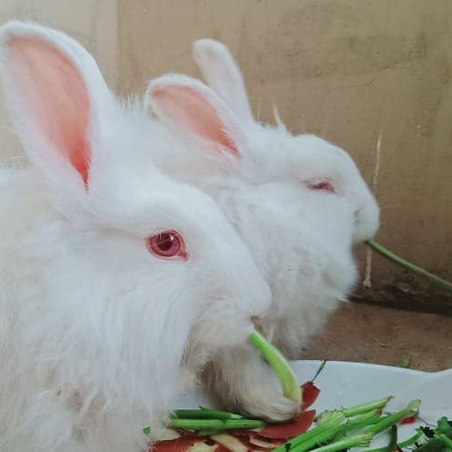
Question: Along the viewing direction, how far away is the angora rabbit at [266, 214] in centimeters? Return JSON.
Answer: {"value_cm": 49.8}

